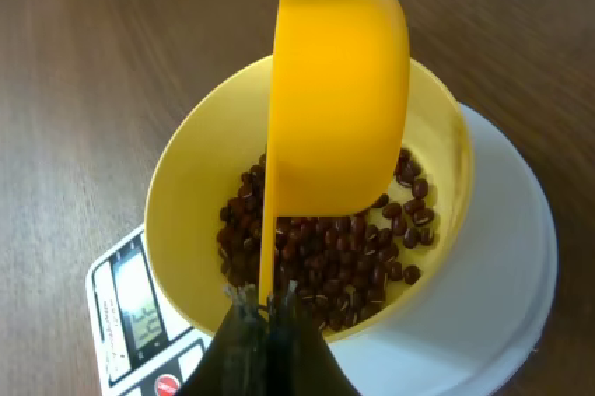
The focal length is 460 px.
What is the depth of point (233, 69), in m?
0.333
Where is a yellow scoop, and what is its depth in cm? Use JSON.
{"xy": [339, 94], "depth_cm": 11.0}
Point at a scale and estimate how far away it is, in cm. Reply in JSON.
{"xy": [451, 347], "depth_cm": 15.3}
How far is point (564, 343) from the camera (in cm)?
17.3
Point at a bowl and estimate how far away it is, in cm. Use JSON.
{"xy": [217, 143], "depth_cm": 20.4}
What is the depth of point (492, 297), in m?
0.157
